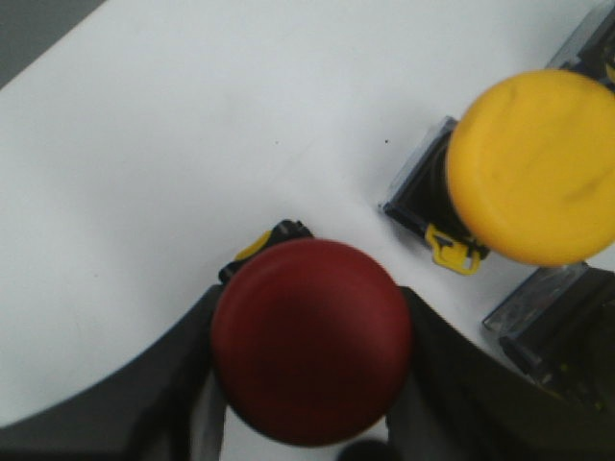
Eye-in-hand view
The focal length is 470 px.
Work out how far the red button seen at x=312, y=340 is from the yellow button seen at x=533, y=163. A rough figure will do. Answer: About 5 cm apart.
